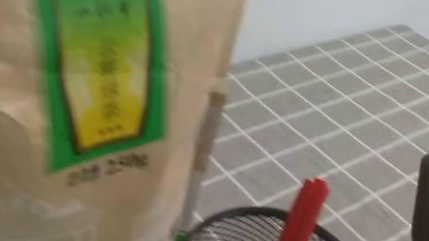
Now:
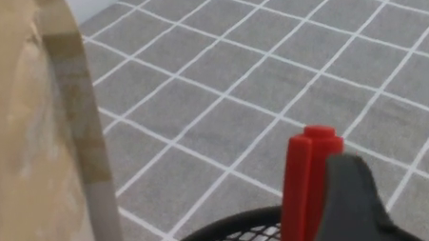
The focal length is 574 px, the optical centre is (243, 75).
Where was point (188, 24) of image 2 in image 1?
[263, 101]
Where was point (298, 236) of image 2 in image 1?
[291, 223]
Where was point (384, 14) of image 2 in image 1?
[401, 147]
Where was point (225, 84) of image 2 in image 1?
[274, 150]
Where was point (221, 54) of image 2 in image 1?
[278, 130]
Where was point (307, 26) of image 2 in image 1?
[344, 133]
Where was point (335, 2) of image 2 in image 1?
[369, 125]
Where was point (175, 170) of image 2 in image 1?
[224, 191]
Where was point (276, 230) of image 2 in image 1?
[281, 222]
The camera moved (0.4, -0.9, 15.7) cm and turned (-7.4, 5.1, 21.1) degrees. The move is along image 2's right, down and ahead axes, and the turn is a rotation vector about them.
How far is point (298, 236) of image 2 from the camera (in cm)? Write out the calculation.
Same point in image 1: (291, 223)
Lens distortion: small
Corrected for the turn = (291, 223) rotated by (7.4, -5.1, -21.1) degrees = (276, 130)
Parallax in y = 130 − 236 = -106 px
Pixels from centre = 130 − 75 = 55 px
Depth = (focal length × move down − pixels from centre × move ahead) / parallax = (574 × (-0.9) − 55 × 15.7) / (-106) = (-516.6 − 863.5) / (-106) = -1380.1 / (-106) = 13.0 cm
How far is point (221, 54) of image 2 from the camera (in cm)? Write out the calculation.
Same point in image 1: (278, 130)
Lens distortion: small
Corrected for the turn = (278, 130) rotated by (7.4, -5.1, -21.1) degrees = (232, 50)
Parallax in x = 232 − 221 = 11 px
Pixels from centre = 232 − 243 = -11 px
Depth = (focal length × move right − pixels from centre × move ahead) / parallax = (574 × 0.4 − (-11) × 15.7) / 11 = (229.6 − (-172.7)) / 11 = 402.3 / 11 = 36.6 cm
